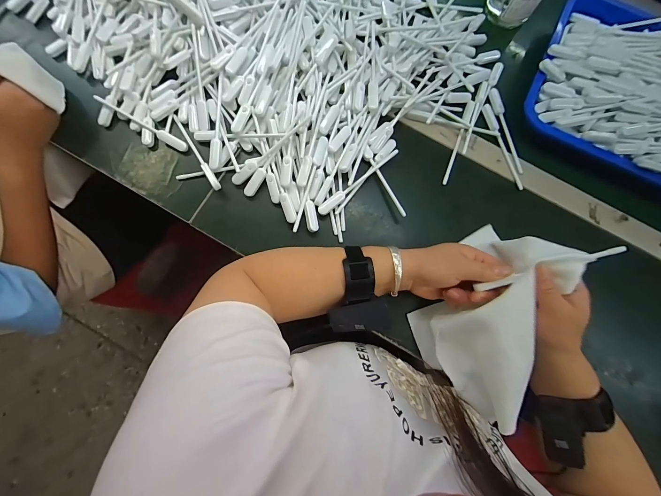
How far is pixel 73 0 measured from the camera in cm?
44.1

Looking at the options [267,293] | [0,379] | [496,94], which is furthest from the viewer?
[0,379]

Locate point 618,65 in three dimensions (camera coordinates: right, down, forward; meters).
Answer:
(0.408, -0.259, 0.407)

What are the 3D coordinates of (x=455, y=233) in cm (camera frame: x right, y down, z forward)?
(18.4, -2.1, 42.2)

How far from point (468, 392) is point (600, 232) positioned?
317 mm

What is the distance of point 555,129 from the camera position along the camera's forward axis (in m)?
0.41

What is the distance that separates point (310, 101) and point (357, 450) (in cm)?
41.1

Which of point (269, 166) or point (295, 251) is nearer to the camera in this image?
point (295, 251)

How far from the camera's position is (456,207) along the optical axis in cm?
42.9

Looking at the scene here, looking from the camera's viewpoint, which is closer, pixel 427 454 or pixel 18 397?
pixel 427 454

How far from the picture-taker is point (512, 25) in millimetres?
490

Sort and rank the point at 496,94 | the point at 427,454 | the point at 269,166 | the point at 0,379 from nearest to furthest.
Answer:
the point at 427,454, the point at 269,166, the point at 496,94, the point at 0,379

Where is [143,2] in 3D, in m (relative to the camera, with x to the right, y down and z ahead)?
(-0.267, -0.350, 0.409)

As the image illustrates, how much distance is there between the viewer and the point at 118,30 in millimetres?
436

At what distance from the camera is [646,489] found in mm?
301

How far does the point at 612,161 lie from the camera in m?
0.40

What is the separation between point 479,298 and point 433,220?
0.451ft

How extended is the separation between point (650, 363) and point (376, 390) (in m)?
0.42

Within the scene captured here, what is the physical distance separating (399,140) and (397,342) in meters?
0.29

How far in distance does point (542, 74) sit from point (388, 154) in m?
0.25

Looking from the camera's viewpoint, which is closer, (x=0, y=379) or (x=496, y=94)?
(x=496, y=94)

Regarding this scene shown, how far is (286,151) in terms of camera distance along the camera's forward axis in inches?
16.12

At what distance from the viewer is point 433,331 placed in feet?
1.23
